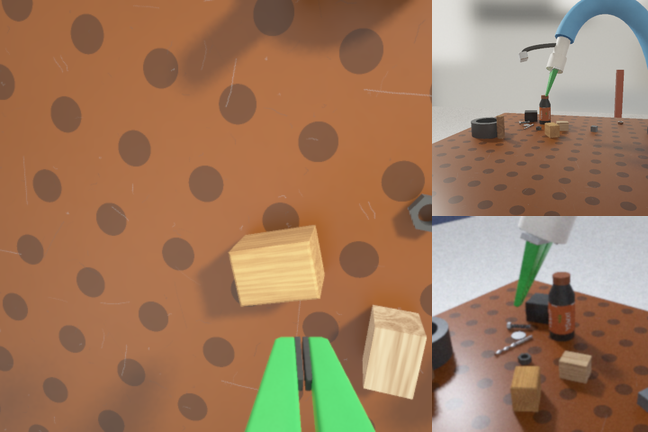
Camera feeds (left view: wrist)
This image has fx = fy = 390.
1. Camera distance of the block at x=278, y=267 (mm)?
217
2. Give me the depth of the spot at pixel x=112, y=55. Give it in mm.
266
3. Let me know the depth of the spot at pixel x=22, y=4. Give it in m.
0.279
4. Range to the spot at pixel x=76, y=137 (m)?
0.289
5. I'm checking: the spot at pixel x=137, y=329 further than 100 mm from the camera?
Yes
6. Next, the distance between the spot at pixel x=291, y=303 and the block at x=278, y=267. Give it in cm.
5.7
